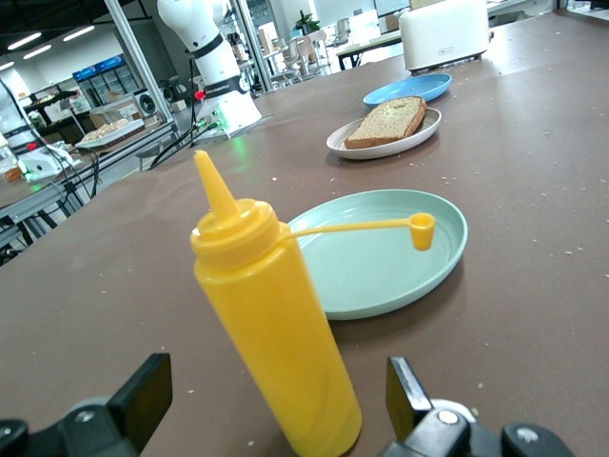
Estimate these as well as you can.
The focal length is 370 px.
1. How far forward along the gripper's axis does the mint-green plate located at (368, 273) sit relative to the gripper's fingertips? Give it in cm.
17.3
2. In image space from the wrist cam, does the gripper go up or down toward the yellow squeeze bottle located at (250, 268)?
up
3. Which way, and how far, should the hand shift sideways to be centered on the yellow squeeze bottle? Give it in cm. Use signs: + is left.
1.2
